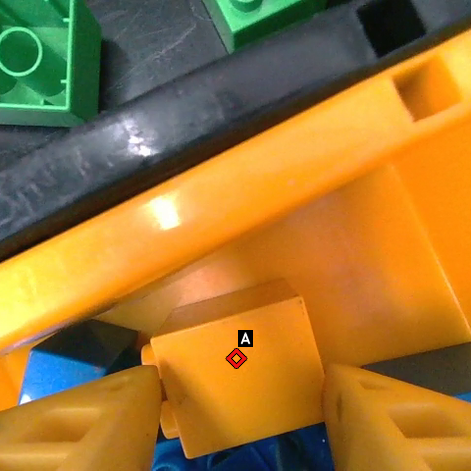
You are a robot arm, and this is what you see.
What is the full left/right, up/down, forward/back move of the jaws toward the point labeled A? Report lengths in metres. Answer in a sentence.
The end effector reaches the point labeled A with its fingertips after moving 0.001 metres left, 0.006 metres up and 0.003 metres forward.
